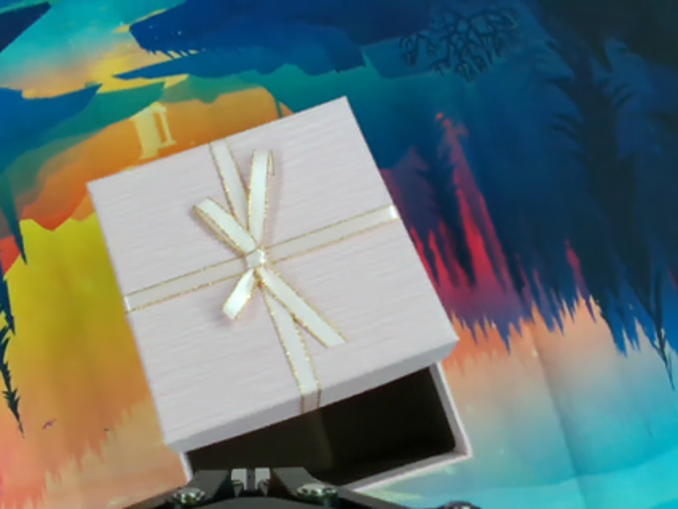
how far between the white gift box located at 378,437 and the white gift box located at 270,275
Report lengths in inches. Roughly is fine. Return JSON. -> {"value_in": 5}
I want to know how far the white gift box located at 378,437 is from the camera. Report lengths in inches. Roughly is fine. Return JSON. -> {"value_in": 17}
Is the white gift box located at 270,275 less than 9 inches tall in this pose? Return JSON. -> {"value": true}
